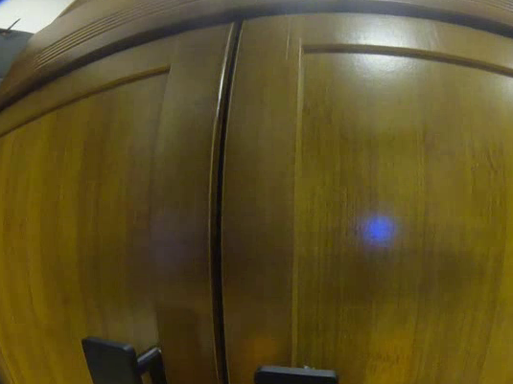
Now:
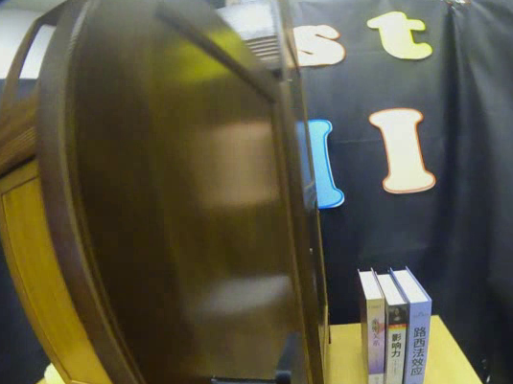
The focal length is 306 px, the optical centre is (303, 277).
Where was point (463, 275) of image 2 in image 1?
hidden
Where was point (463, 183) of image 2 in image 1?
hidden
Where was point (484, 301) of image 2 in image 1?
hidden
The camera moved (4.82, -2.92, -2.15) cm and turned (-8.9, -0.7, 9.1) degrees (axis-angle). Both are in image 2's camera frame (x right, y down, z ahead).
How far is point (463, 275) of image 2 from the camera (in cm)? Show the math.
Same point in image 1: hidden, so can't triangulate
Depth ≈ 80.9 cm
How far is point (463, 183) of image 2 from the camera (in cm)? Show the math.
Same point in image 1: hidden, so can't triangulate
Depth ≈ 74.1 cm
